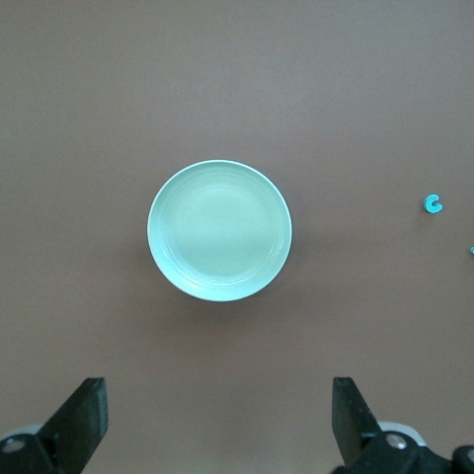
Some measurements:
<question>How does the arm need to move the fingertips, in the gripper frame, to reach the green plate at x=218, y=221?
(a) left: 2.7 centimetres, down: 5.7 centimetres, forward: 38.2 centimetres
(b) right: 2.7 centimetres, up: 5.7 centimetres, forward: 38.2 centimetres
(c) right: 2.7 centimetres, down: 5.7 centimetres, forward: 38.2 centimetres
(d) left: 2.7 centimetres, up: 5.7 centimetres, forward: 38.2 centimetres</question>
<answer>d</answer>
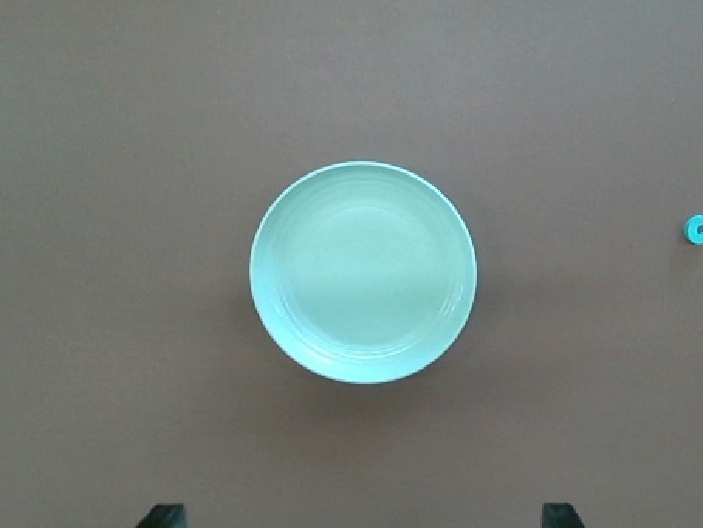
<question>How does the arm need to move the fingertips, in the gripper frame, to reach the green plate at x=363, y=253?
(a) left: 2.7 centimetres, down: 6.2 centimetres, forward: 38.0 centimetres
(b) right: 2.7 centimetres, down: 6.2 centimetres, forward: 38.0 centimetres
(c) left: 2.7 centimetres, up: 6.2 centimetres, forward: 38.0 centimetres
(d) right: 2.7 centimetres, up: 6.2 centimetres, forward: 38.0 centimetres</question>
<answer>c</answer>
